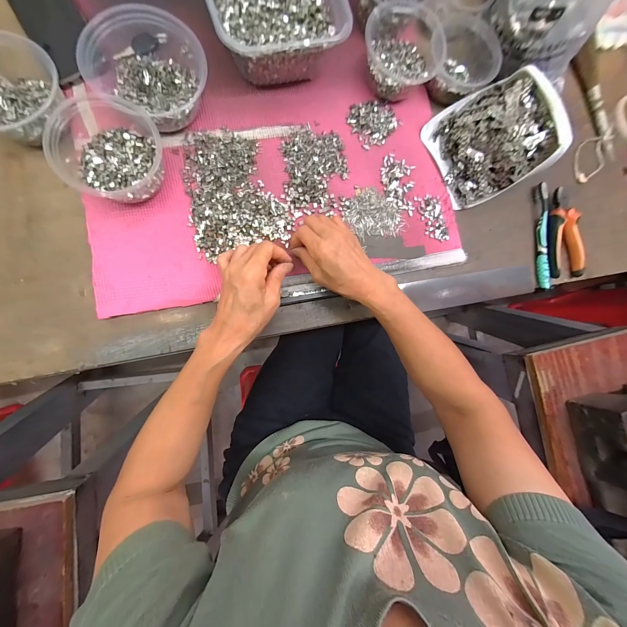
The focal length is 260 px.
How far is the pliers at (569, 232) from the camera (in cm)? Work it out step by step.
Edges: (556, 189), (560, 274)
Real size across the line of sight ≈ 14.8 cm
Size in pixels = √((560 - 556)² + (274 - 189)²) = 85 px
Distance = focal length · real size / size in pixels = 260 · 14.8 / 85 = 45.3 cm
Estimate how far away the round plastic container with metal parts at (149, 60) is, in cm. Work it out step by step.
Edges: (82, 30), (200, 103)
Real size across the line of sight ≈ 17.7 cm
Size in pixels = √((200 - 82)² + (103 - 30)²) = 139 px
Distance = focal length · real size / size in pixels = 260 · 17.7 / 139 = 33.1 cm
